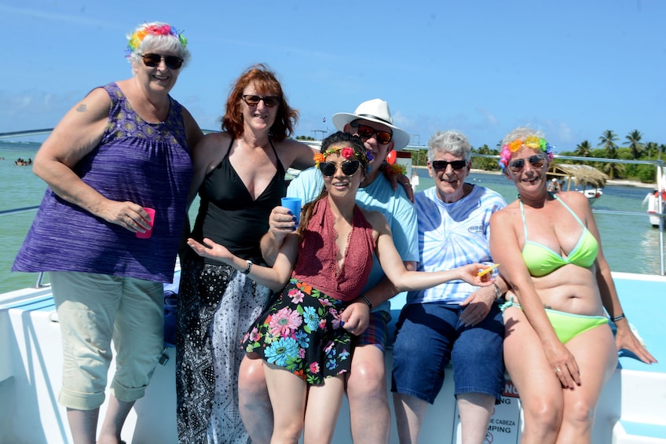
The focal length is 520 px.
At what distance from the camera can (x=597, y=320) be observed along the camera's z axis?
2.42 m

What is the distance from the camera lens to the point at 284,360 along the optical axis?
227 centimetres

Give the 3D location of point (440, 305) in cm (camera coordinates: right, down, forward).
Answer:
(56, 43, 270)

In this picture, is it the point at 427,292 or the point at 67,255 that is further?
the point at 427,292

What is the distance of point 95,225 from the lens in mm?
2318

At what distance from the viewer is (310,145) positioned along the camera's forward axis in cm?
314

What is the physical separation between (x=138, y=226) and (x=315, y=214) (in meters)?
0.83

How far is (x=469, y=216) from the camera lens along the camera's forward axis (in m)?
2.88

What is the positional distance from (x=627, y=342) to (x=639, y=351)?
2.7 inches

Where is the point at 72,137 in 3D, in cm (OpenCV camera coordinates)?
(-113, -37, 226)

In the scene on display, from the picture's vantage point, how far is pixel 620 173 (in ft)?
240

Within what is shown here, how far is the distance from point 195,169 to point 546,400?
1.92m

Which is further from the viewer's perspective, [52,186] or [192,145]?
[192,145]

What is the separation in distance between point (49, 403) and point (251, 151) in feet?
6.03

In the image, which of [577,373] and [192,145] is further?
[192,145]

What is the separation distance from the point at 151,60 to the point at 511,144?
178 cm

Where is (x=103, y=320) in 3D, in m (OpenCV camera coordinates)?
(-1.07, 0.46, 2.42)

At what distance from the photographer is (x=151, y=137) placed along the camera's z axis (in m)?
2.40

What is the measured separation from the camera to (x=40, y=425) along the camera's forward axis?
116 inches

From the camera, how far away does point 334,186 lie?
97.3 inches

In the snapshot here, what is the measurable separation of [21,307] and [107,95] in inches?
58.7
